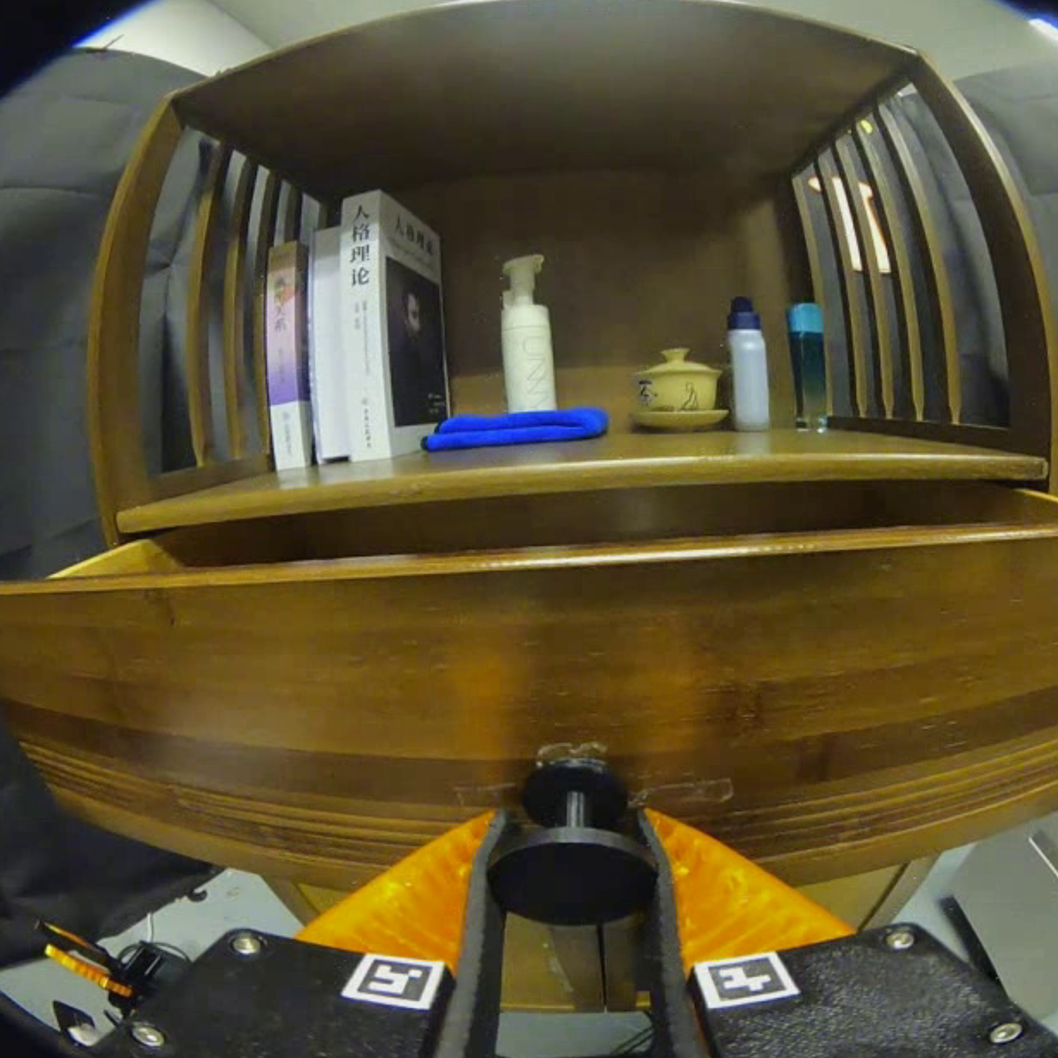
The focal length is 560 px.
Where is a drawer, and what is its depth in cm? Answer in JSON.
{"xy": [590, 671], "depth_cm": 12.4}
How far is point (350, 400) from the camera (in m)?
0.38
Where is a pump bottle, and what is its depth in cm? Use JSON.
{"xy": [528, 338], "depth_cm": 43.1}
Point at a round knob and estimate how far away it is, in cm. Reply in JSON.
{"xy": [571, 865], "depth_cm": 9.9}
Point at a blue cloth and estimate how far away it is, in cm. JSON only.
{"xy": [517, 431], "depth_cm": 40.5}
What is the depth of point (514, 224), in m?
0.48
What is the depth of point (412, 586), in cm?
11.8
